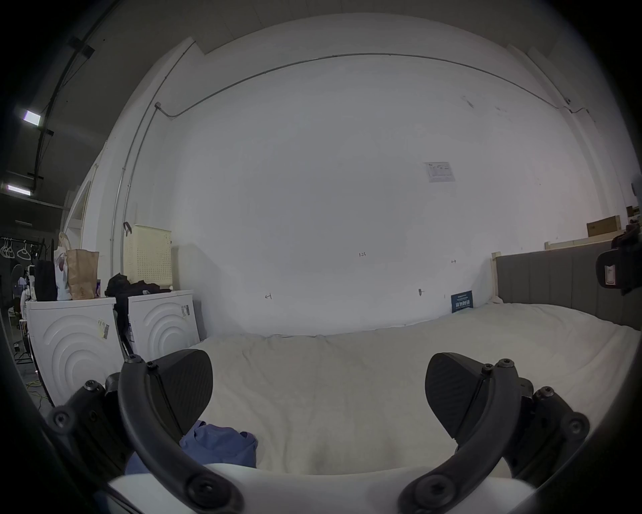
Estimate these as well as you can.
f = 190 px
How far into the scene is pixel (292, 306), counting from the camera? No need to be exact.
Approximately 47 inches.

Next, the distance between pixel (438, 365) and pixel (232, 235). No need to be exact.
Approximately 57 inches.

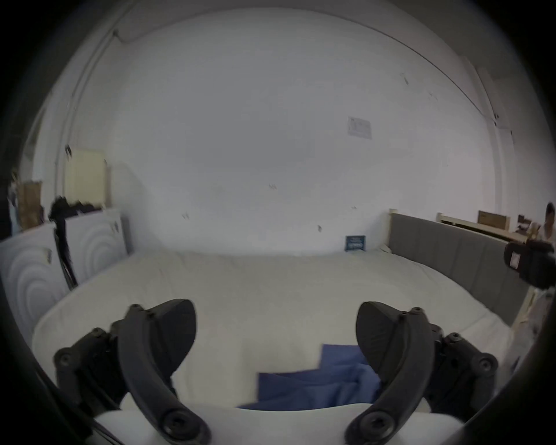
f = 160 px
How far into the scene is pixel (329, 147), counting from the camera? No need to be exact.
Approximately 42 inches.

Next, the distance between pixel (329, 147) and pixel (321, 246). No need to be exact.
Approximately 29 inches.

